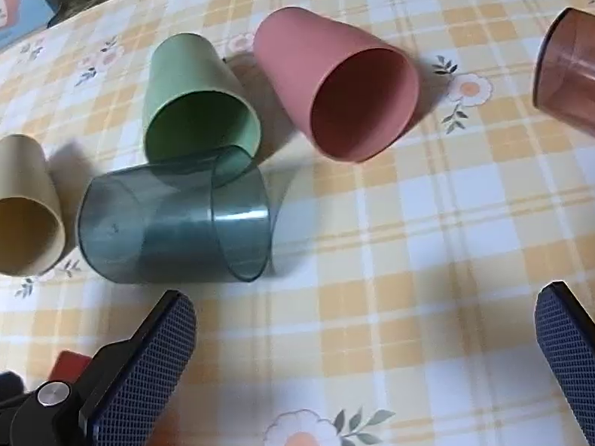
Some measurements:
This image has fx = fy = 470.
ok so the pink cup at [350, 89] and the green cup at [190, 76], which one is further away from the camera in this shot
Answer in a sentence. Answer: The pink cup lies farther out.
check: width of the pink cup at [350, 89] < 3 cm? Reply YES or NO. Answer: NO
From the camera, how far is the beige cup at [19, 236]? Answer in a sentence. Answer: The beige cup at [19, 236] sits about 28 cm away.
